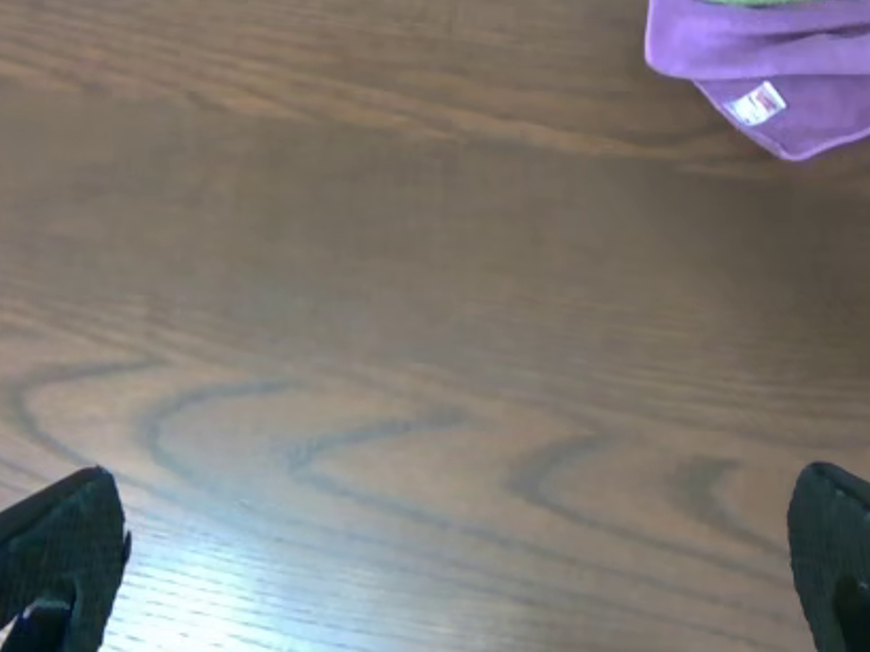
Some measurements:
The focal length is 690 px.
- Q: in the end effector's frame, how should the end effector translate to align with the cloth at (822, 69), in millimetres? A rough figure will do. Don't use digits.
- Two hundred thirty-five millimetres to the right, then five millimetres up
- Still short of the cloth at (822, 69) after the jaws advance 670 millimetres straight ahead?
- No
